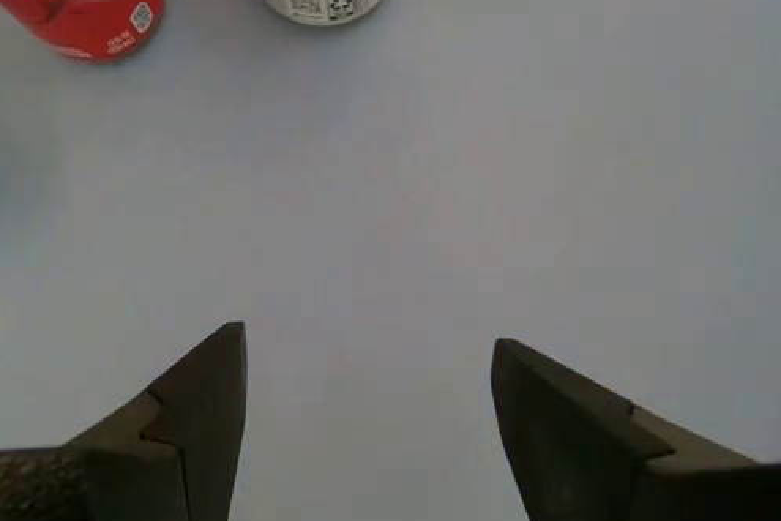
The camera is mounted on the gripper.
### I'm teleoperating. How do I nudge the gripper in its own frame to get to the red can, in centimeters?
left by 10.8, up by 8.0, forward by 13.6

